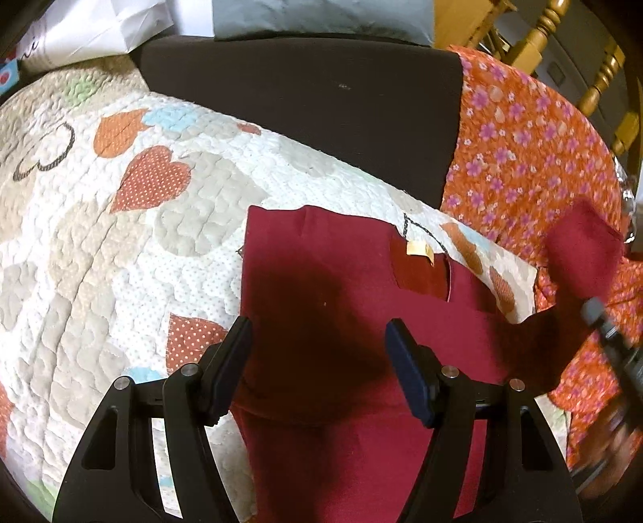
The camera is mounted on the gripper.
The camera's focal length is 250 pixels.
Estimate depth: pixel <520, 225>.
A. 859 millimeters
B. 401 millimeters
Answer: B
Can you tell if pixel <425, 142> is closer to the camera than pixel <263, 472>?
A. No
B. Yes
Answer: A
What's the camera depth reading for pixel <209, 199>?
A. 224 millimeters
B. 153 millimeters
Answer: A
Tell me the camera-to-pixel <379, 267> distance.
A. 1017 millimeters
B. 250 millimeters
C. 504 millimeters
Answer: B
